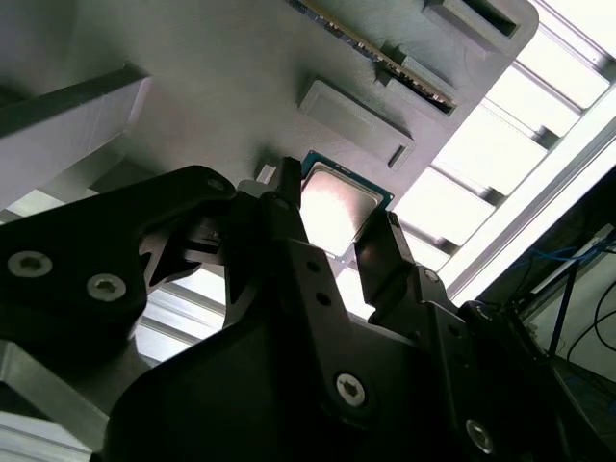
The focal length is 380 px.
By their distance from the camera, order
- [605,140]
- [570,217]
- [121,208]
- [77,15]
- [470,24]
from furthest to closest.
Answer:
[570,217], [605,140], [77,15], [470,24], [121,208]

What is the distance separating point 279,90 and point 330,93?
1.05 inches

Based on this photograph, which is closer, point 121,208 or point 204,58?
point 121,208

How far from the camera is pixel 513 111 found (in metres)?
0.192

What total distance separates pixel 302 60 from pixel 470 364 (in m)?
0.148

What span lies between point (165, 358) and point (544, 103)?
0.987ft

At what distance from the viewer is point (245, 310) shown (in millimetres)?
91

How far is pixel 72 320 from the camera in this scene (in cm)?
6.0

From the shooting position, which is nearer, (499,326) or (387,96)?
(499,326)

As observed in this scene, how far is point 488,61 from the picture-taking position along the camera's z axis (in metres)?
0.175

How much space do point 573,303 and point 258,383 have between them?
140.6 centimetres

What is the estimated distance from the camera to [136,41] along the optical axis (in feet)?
0.571

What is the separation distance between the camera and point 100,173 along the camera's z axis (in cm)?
20.9

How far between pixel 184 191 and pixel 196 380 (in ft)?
0.179

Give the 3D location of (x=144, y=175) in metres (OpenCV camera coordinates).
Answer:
(-0.086, -0.028, 0.201)

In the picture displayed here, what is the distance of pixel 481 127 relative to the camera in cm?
19.7

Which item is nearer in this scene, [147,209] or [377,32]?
[147,209]

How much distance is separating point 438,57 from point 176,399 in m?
0.177

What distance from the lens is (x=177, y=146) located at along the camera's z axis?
0.199 metres

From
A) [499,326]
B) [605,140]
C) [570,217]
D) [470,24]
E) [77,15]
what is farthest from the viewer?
[570,217]

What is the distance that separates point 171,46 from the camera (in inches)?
6.88

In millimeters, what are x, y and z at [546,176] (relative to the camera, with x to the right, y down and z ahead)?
(133, -29, 209)

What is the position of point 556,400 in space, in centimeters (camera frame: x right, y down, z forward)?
(5.8, 4.0, 8.8)
